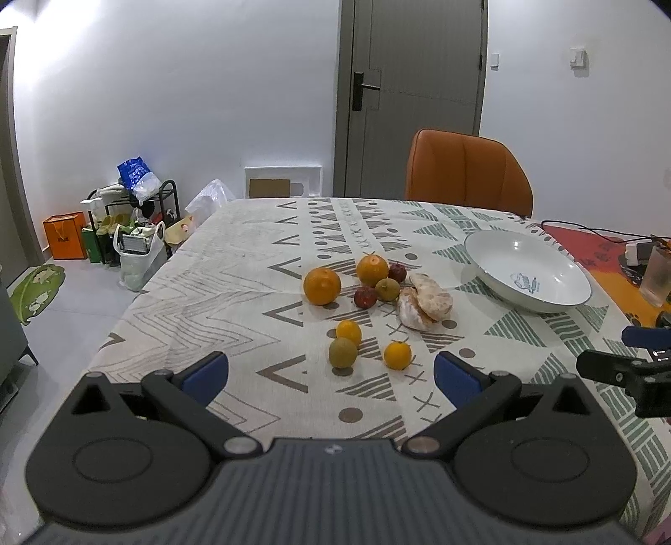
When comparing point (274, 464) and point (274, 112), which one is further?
point (274, 112)

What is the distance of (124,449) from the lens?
0.158 feet

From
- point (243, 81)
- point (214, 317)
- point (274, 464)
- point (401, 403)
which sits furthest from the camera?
point (243, 81)

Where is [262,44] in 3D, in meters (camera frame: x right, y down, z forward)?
(-0.389, -1.303, 1.335)

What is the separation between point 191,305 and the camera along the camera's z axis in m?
0.326

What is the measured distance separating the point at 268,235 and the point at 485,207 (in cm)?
75.9

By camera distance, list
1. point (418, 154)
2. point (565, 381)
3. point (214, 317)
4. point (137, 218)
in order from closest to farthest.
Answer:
point (565, 381) → point (214, 317) → point (418, 154) → point (137, 218)

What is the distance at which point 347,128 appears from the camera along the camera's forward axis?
5.360ft

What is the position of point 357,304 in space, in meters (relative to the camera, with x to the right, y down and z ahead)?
(0.027, 0.027, 0.339)

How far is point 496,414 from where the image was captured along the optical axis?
71mm

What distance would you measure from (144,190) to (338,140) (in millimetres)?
1173

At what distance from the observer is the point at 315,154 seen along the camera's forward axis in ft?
5.592

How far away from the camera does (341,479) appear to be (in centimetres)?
4.9

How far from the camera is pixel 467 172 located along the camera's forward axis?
2.925ft

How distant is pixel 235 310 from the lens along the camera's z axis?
323 millimetres

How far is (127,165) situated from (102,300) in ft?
2.639

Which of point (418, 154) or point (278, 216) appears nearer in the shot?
point (278, 216)

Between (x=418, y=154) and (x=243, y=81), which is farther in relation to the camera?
(x=243, y=81)

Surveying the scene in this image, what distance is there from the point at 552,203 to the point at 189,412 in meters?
1.463

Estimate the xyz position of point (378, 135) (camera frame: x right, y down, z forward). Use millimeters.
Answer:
(263, -834, 1656)

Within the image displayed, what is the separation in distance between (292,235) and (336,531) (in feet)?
1.514

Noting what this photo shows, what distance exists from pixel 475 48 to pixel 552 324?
1.877 metres

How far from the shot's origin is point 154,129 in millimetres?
1525
